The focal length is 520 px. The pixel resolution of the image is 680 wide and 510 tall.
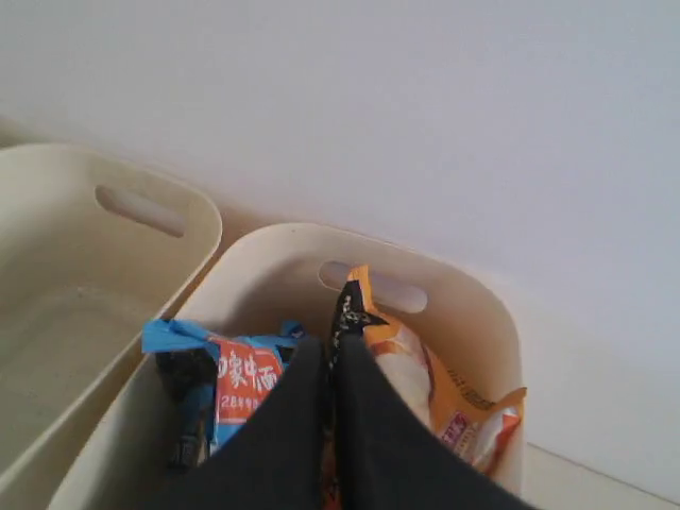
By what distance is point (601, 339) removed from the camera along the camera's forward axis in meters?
0.323

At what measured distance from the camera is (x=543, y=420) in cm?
38.9

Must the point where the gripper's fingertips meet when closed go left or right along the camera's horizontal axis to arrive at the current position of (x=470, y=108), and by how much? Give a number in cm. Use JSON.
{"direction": "right", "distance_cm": 6.6}

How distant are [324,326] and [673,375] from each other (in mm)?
225

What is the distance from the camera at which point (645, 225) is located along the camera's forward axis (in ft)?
0.876

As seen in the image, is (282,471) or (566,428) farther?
(566,428)

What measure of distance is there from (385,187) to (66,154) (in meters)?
0.236

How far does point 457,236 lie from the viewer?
0.316 metres

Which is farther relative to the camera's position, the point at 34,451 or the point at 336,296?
the point at 336,296

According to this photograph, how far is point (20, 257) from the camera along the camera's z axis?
1.300 feet

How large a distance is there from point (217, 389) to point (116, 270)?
0.842 ft

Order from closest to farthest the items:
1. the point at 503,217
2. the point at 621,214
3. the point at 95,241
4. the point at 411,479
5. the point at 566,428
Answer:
the point at 411,479, the point at 621,214, the point at 503,217, the point at 566,428, the point at 95,241

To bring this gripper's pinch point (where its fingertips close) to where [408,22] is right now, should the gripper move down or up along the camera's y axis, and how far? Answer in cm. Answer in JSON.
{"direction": "up", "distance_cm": 13.1}

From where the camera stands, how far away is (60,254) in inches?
16.67

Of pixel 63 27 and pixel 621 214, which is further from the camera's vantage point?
pixel 63 27

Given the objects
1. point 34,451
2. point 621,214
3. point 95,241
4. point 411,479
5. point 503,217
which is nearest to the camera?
point 411,479

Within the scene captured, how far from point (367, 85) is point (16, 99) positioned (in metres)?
0.275

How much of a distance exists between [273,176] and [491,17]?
16.5cm

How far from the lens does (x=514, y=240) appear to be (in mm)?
302

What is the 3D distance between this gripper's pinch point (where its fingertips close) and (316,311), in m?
0.264

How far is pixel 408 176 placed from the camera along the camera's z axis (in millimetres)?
302

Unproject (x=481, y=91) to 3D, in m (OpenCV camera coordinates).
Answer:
(0.069, -0.069, 0.255)

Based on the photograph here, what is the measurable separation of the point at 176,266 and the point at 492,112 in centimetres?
26.3

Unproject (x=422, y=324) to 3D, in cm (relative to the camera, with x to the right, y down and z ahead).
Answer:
(5.7, 6.1, 35.3)

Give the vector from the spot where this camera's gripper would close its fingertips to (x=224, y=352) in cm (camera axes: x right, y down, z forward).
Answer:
(-4.9, 2.0, 10.9)

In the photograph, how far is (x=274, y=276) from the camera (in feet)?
1.194

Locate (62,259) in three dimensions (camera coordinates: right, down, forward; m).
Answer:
(-0.224, 0.021, 0.428)
